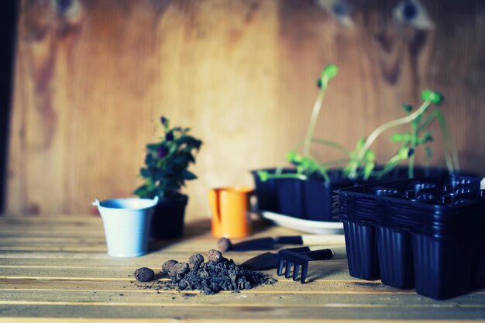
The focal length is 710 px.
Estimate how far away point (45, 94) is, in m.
0.962
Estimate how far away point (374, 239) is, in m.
0.617
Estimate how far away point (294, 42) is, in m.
0.960
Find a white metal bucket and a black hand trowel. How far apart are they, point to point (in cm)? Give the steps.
White metal bucket: at (126, 225), depth: about 69.8 cm
Black hand trowel: at (268, 259), depth: about 66.9 cm
Gap in the image plane: about 14.2 cm
Depth gap = 69.8 - 66.9 = 2.9 cm
Total distance = sqrt(gap in the image plane^2 + depth gap^2) = sqrt(14.2^2 + 2.9^2) = 14.5 cm
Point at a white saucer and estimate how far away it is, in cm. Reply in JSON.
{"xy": [304, 224], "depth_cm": 78.9}
